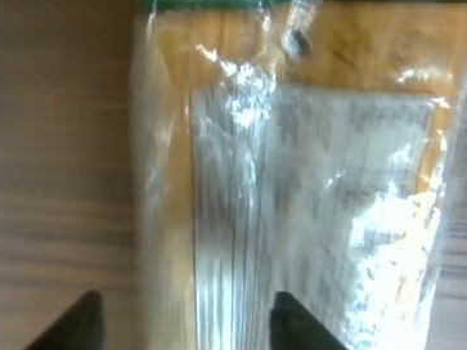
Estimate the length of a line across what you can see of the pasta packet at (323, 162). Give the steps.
True size ≈ 9.7 cm
Endpoints: (134, 162), (449, 162)
Apparent size = 449 - 134 = 315 px
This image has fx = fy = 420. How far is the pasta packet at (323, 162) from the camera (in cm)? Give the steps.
Distance = focal length · true size / apparent size = 420 · 9.7 / 315 = 12.9 cm
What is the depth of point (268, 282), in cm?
13.5
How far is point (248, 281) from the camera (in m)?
0.134
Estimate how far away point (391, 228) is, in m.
0.130
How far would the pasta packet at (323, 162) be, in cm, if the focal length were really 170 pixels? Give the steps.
Distance = focal length · true size / apparent size = 170 · 9.7 / 315 = 5.2 cm
